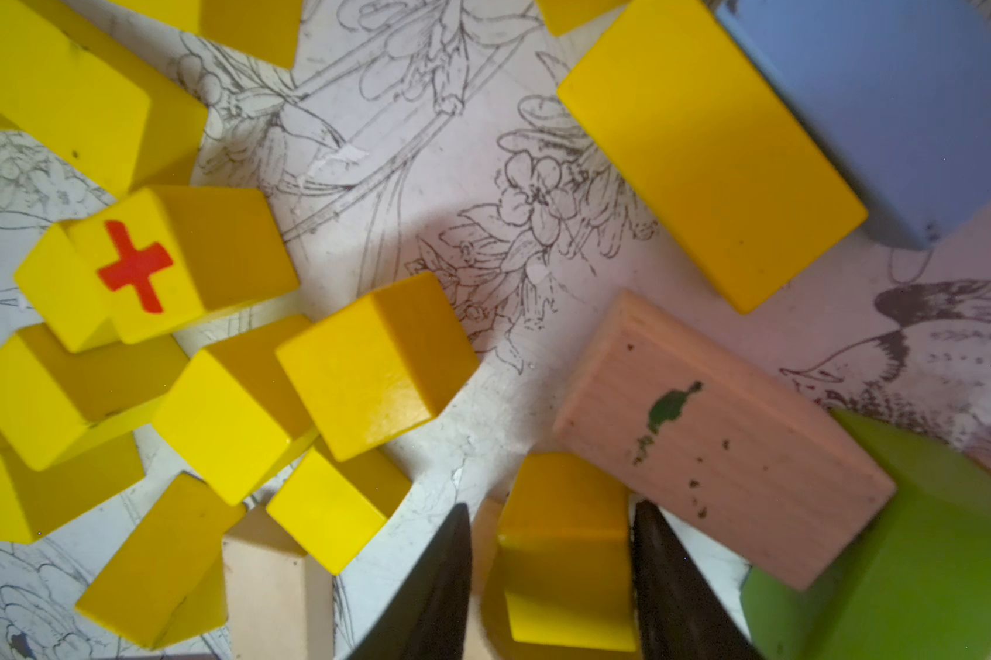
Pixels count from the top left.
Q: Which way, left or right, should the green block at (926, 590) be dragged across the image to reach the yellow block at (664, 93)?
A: left
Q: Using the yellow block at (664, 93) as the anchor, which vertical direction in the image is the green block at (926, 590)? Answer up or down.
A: down
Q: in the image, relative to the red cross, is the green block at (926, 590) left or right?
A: right
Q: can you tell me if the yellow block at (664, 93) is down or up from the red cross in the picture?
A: up
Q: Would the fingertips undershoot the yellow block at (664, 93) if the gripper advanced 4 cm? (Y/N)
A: N
